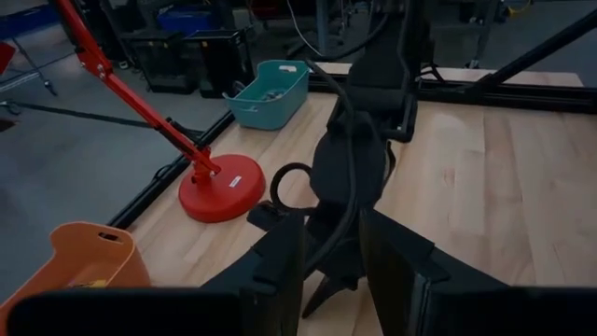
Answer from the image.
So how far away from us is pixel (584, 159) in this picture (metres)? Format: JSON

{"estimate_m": 0.49}

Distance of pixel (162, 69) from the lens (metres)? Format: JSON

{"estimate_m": 2.86}

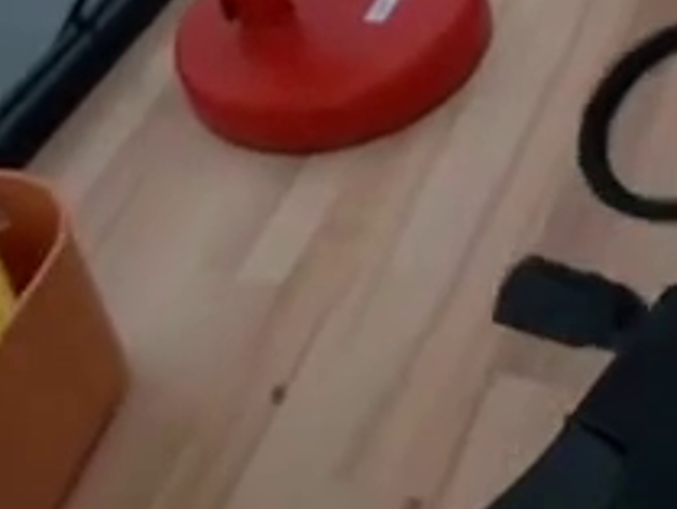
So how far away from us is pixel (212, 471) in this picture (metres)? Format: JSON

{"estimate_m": 0.38}

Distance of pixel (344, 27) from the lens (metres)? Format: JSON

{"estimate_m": 0.48}

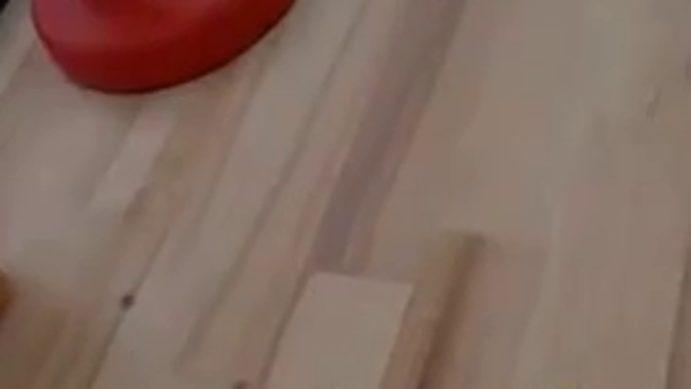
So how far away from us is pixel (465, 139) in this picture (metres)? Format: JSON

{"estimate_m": 0.35}

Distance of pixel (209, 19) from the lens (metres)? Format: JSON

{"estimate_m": 0.41}

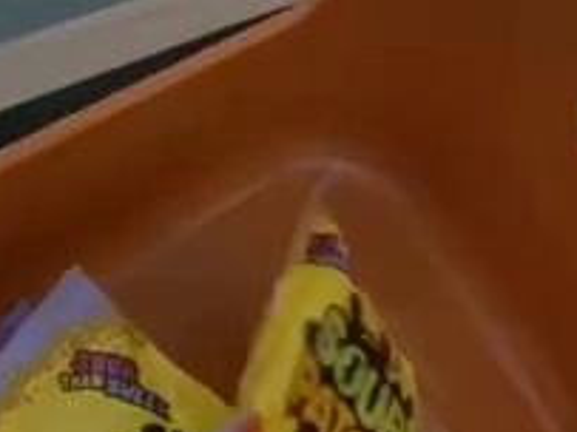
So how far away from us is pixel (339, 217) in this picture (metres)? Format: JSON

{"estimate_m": 0.22}

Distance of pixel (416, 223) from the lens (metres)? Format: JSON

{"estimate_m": 0.22}

